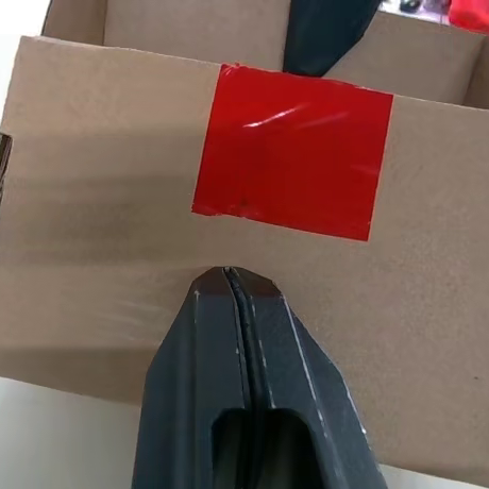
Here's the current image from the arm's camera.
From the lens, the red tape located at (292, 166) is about 9.9 cm away.
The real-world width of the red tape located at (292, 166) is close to 4.2 cm.
